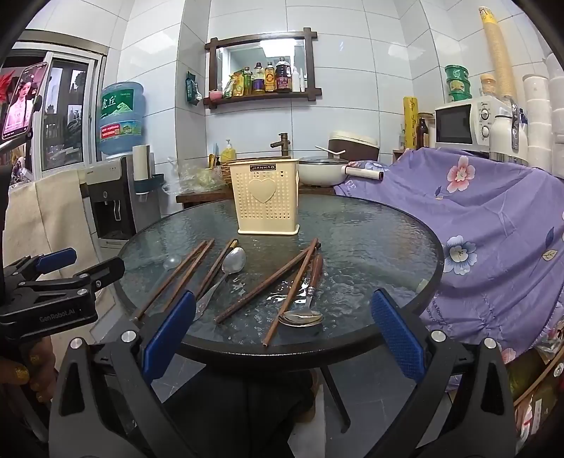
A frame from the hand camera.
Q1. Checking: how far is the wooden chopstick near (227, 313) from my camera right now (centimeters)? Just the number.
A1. 23.2

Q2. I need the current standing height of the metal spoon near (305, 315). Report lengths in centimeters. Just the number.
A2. 1.9

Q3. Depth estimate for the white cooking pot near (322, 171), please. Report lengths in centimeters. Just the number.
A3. 95.3

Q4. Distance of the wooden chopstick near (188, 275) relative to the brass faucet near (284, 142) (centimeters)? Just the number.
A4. 112.7

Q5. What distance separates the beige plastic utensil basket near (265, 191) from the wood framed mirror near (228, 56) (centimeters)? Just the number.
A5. 138.7

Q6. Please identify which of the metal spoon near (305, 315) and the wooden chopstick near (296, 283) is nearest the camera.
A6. metal spoon

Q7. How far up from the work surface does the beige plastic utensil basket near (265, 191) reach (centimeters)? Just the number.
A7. 15.2

